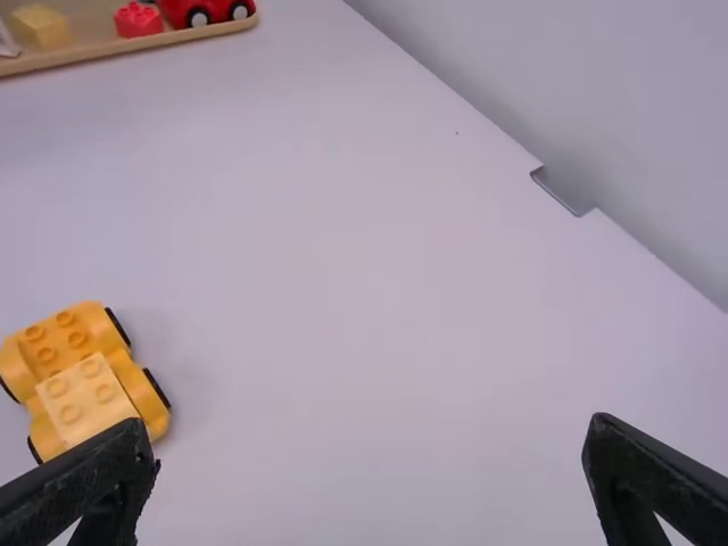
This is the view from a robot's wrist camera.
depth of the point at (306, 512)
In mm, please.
235
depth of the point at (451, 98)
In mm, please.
488
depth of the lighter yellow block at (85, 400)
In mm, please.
210
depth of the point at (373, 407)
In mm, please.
274
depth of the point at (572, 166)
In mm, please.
450
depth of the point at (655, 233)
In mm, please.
415
